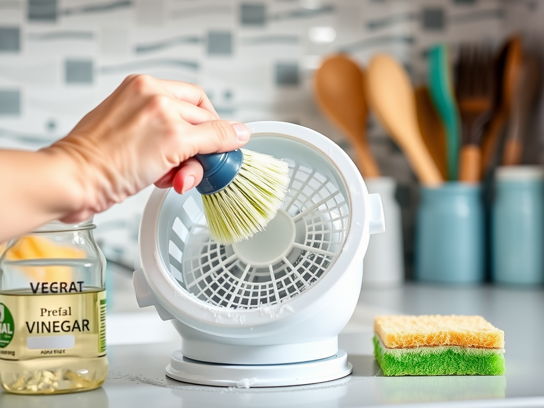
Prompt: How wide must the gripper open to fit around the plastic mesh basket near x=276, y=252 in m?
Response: about 0.16 metres

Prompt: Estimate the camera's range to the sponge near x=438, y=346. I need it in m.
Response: about 0.81 metres

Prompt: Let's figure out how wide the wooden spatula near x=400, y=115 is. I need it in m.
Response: about 0.05 metres

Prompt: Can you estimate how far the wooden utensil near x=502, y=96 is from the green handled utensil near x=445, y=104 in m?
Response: about 0.08 metres

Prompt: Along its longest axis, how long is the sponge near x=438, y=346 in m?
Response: about 0.11 metres

